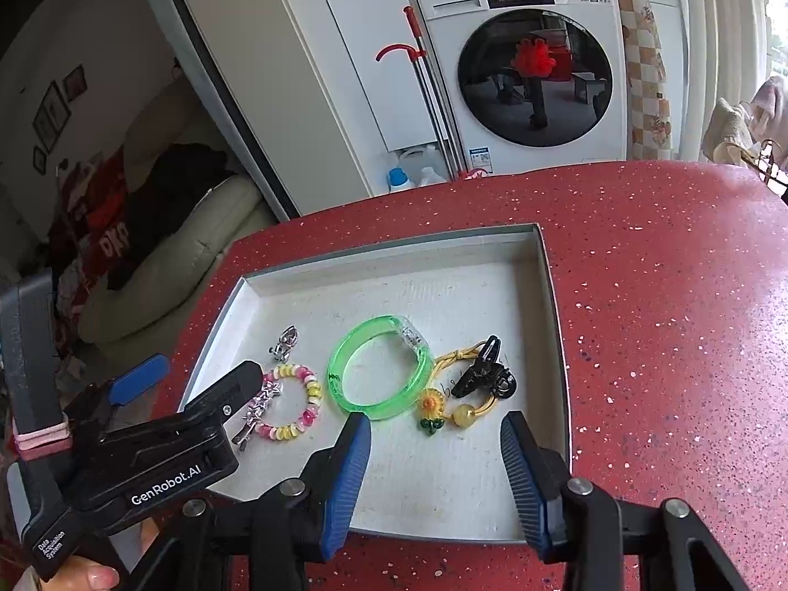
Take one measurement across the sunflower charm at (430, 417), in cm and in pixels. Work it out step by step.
Physical size ≈ 2.8 cm
Edges: (430, 388), (431, 435)
Size in the image = √((431 − 430)² + (435 − 388)²) = 47 px
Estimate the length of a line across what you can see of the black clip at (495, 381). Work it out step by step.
Physical size ≈ 3.1 cm
Edges: (471, 364), (513, 394)
Size in the image = √((513 − 471)² + (394 − 364)²) = 52 px
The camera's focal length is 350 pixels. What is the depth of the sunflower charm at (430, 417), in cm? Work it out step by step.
Distance = focal length × physical size / size in the image = 350 × 2.8 / 47 = 20.9 cm
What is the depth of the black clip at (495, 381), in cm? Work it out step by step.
Distance = focal length × physical size / size in the image = 350 × 3.1 / 52 = 20.9 cm
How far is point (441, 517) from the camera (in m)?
0.168
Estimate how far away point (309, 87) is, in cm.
65.0
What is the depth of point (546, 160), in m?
1.038
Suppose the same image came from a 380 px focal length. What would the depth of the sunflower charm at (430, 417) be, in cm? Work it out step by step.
Distance = focal length × physical size / size in the image = 380 × 2.8 / 47 = 22.6 cm
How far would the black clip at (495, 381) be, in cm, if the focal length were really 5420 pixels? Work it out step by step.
Distance = focal length × physical size / size in the image = 5420 × 3.1 / 52 = 323.1 cm
